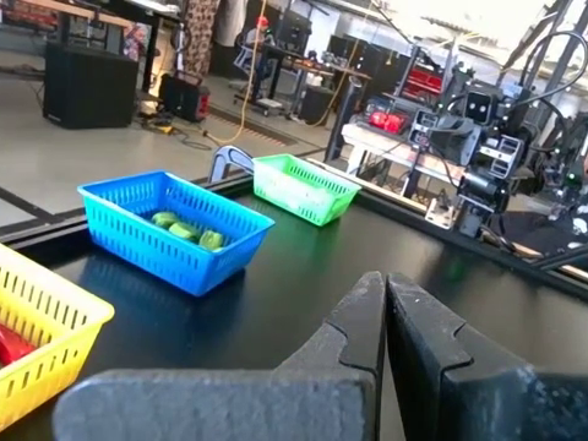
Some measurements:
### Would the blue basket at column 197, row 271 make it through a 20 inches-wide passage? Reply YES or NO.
YES.

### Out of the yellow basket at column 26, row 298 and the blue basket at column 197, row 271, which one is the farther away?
The blue basket.

